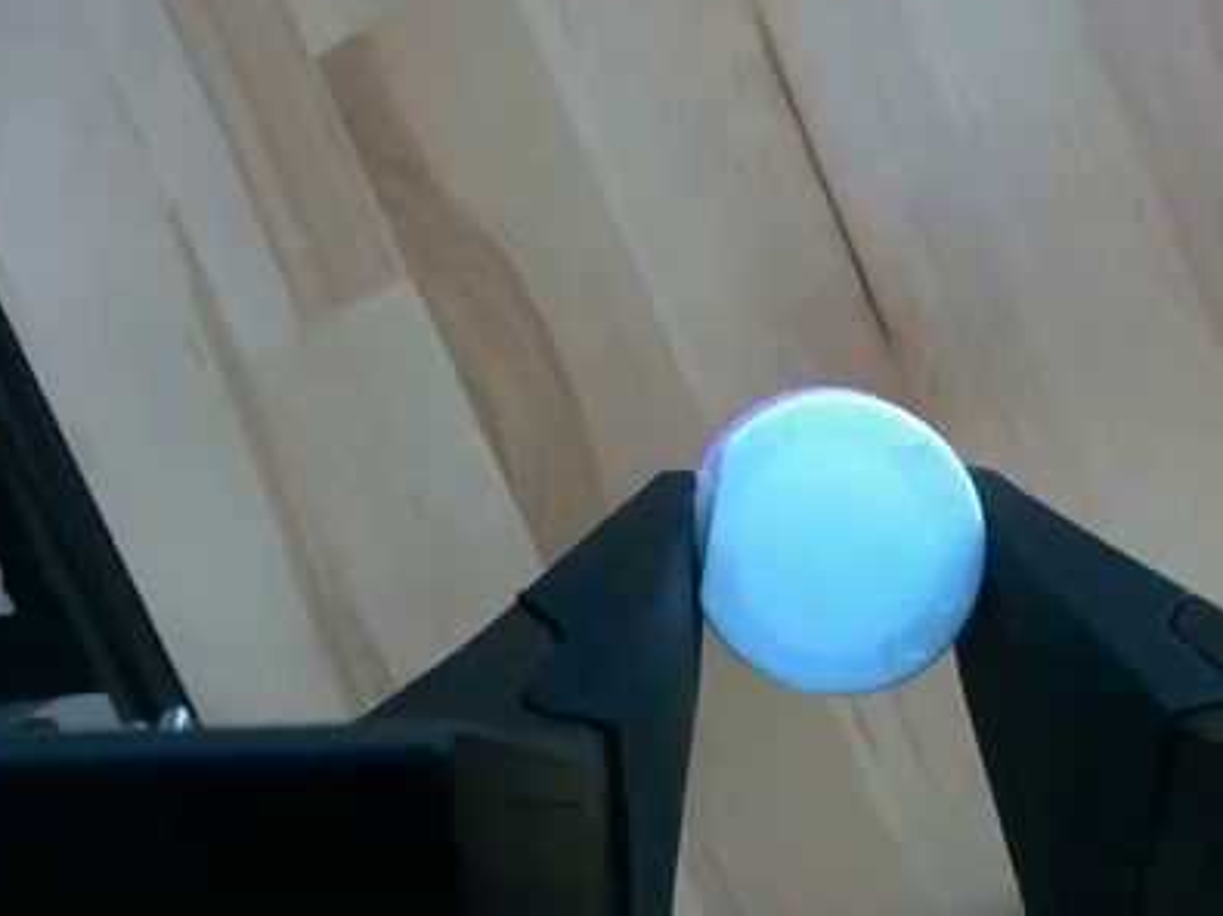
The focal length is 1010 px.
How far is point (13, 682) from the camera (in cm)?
54.5
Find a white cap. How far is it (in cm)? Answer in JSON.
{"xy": [729, 580], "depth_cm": 9.0}
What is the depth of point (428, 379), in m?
0.203
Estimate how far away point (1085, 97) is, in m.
0.169
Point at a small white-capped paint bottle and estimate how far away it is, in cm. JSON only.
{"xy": [843, 540], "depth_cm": 8.9}
